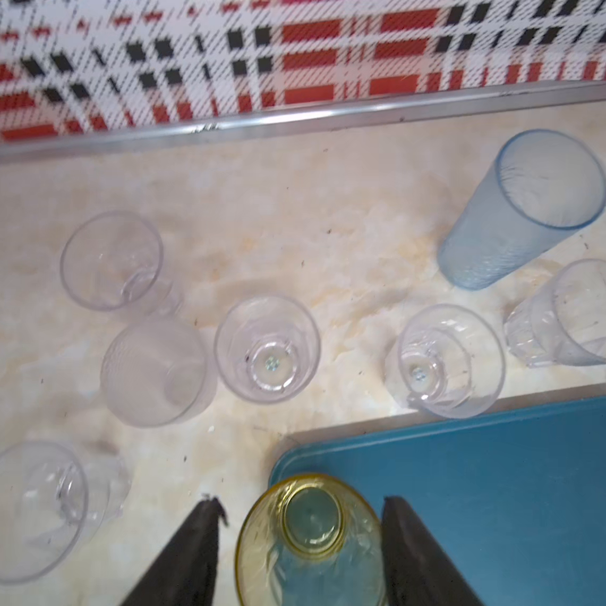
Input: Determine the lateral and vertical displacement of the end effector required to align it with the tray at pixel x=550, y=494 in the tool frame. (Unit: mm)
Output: Right 233 millimetres / down 201 millimetres
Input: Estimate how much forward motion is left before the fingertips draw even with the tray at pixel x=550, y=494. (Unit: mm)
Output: 163 millimetres
